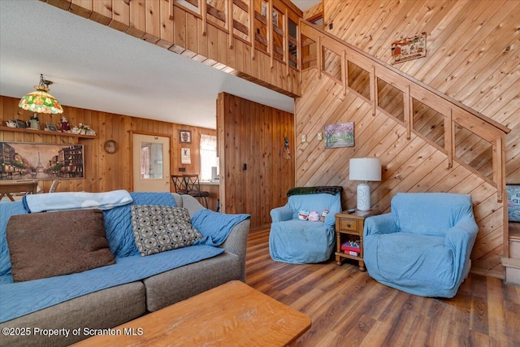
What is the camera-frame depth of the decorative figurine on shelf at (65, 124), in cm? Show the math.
Edge pixels: (64, 115), (63, 132)
True span parallel to the image plane ≈ 31.1 cm
Span in the image = √((64 − 63)² + (132 − 115)²) = 17 px
Focal length ≈ 250 px
Depth = focal length × true span ÷ span in the image = 250 × 31.1 ÷ 17 = 457.4 cm
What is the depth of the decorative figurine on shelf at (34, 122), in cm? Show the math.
Edge pixels: (33, 112), (35, 129)
True span parallel to the image plane ≈ 29.9 cm
Span in the image = √((35 − 33)² + (129 − 112)²) = 17 px
Depth = focal length × true span ÷ span in the image = 250 × 29.9 ÷ 17 = 439.7 cm
